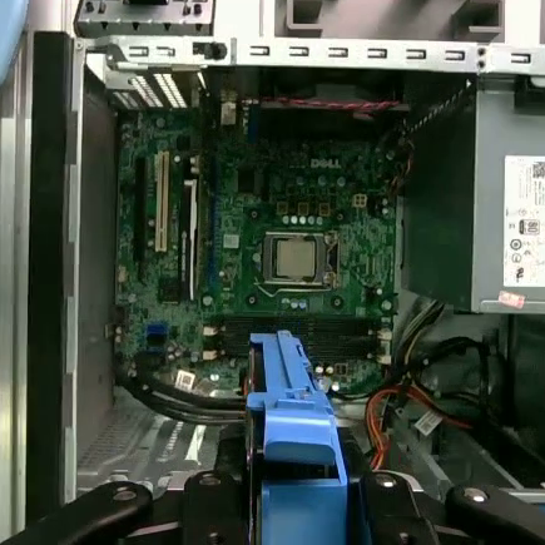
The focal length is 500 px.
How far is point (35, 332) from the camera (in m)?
0.279
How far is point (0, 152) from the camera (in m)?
0.450
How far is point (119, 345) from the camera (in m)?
0.433
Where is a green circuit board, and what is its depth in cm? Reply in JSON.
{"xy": [251, 232], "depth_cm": 43.3}
